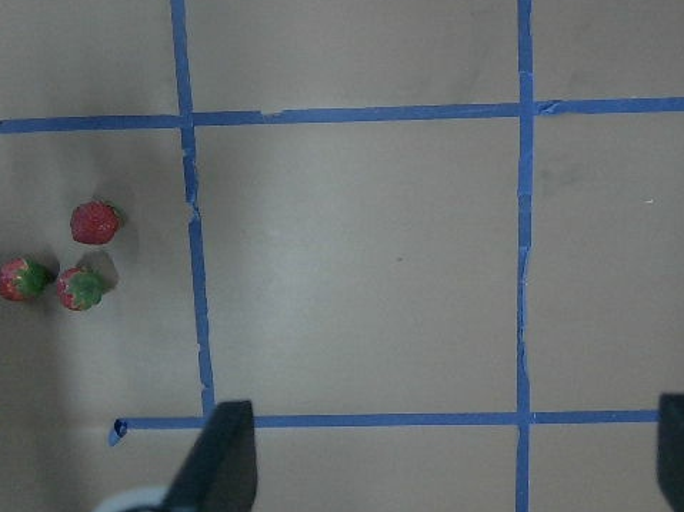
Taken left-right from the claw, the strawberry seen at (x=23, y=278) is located 28.7 cm to the left.
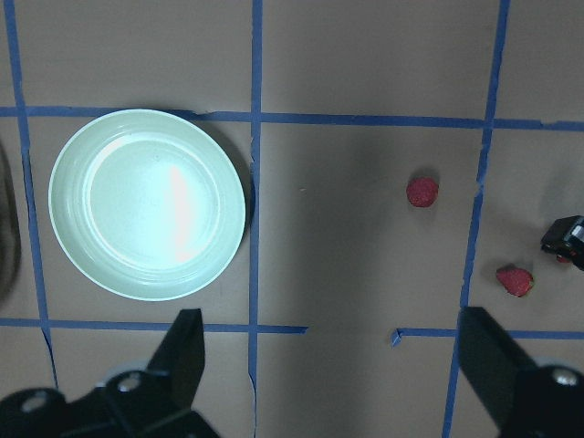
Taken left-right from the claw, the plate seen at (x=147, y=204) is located 17.6 cm to the left.
